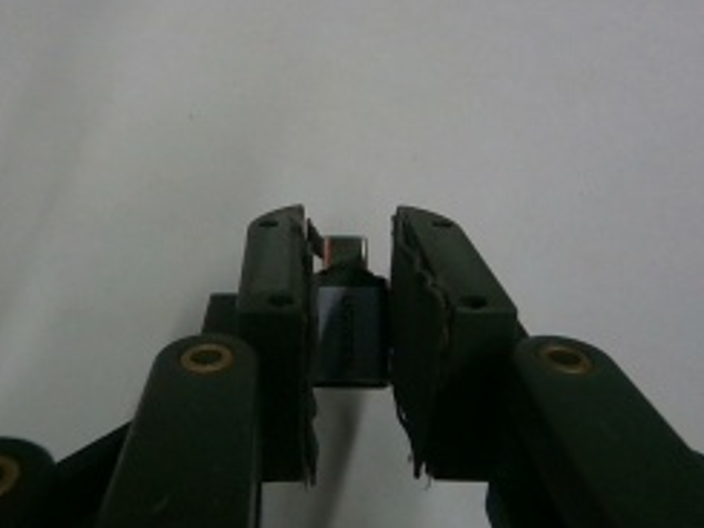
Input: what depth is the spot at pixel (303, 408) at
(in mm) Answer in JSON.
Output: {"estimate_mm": 80}
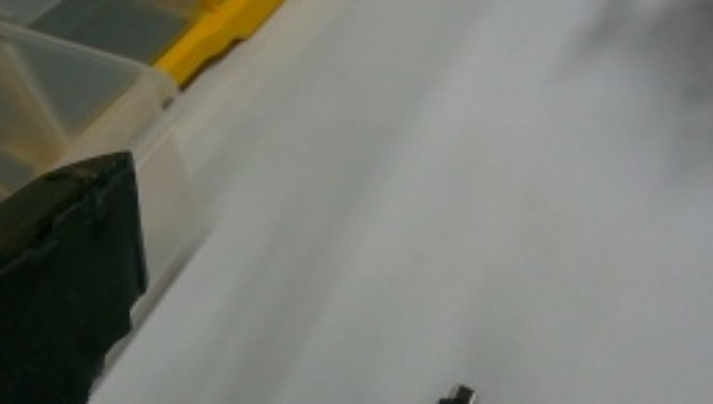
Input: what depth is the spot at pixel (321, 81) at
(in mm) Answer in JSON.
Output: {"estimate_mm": 337}
